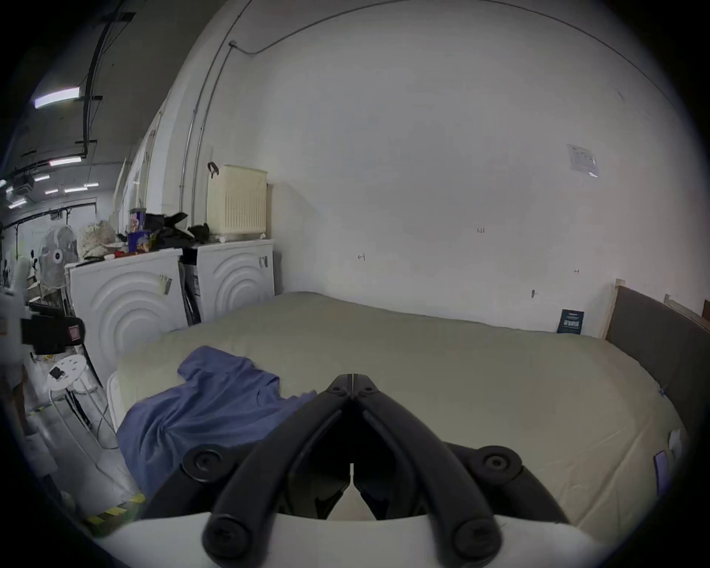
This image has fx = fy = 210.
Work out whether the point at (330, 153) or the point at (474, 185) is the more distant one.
the point at (330, 153)
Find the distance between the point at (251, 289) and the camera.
118 centimetres
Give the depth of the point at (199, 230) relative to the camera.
107 centimetres
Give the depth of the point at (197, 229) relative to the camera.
106 centimetres
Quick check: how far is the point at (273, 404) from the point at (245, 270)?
92 centimetres
